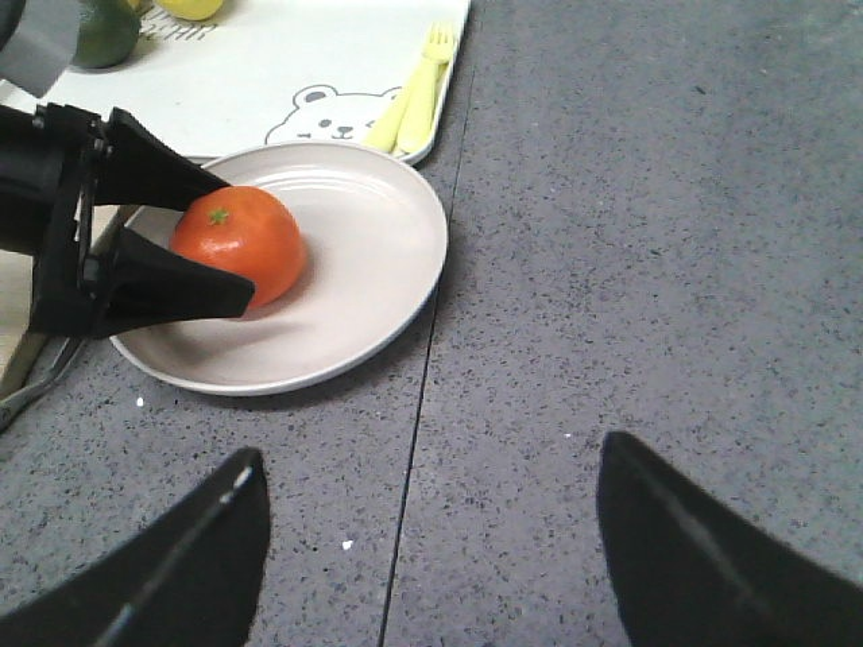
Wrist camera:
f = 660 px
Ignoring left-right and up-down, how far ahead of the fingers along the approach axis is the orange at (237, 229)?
9.4 in in the pointing direction.
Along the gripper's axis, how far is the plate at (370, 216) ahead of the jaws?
Roughly 12.5 in.
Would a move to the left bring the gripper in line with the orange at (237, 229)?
yes
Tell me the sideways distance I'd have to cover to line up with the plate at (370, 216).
Looks like 1.6 in left.
